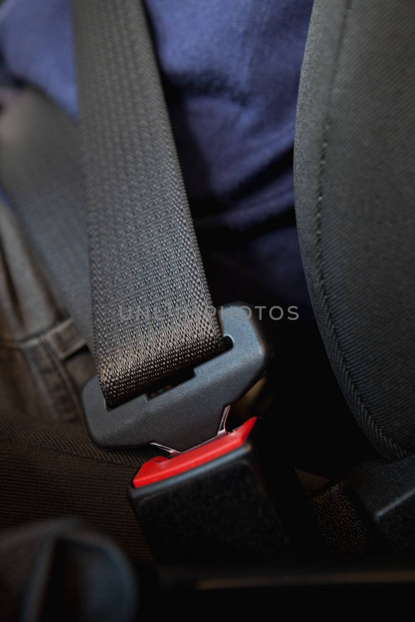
Query: Measured side to side, is the seat belt buckle @ 225,501 larger than 20mm?
(A) Yes
(B) No
Result: (A)
Query: Kindly provide the distance between the seat belt buckle @ 225,501 and the seat belt tongue @ 188,396.
(A) 23mm
(B) 43mm
Result: (B)
Query: What's the overall length of the red release button?
(A) 40mm
(B) 73mm
Result: (A)
